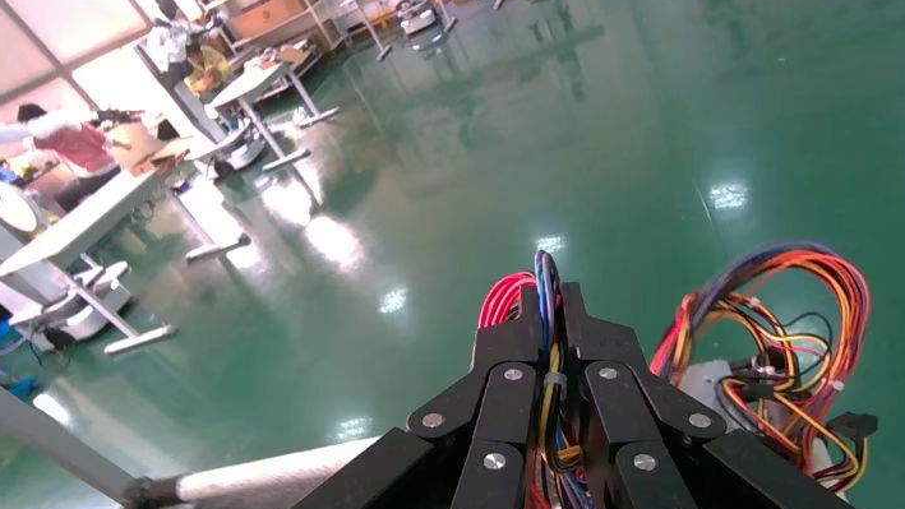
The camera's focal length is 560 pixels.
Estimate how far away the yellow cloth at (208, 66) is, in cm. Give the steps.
True span ≈ 44.6 cm
Endpoints: (193, 92), (218, 52)
Span in pixels = √((218 − 193)² + (92 − 52)²) = 47 px
Distance from the camera = focal length × true span ÷ span in pixels = 560 × 44.6 ÷ 47 = 531.4 cm
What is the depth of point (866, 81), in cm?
223.8
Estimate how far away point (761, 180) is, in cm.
210.2
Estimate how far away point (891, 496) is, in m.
1.110
